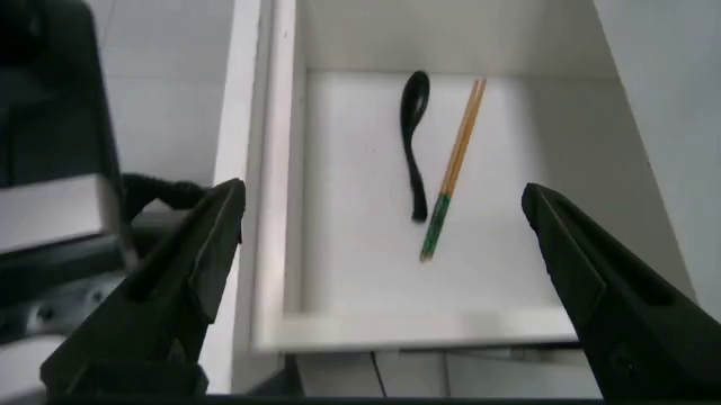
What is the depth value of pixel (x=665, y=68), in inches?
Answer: 8.0 inches.
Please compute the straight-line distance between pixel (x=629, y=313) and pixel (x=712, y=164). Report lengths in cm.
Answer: 16.3 centimeters.
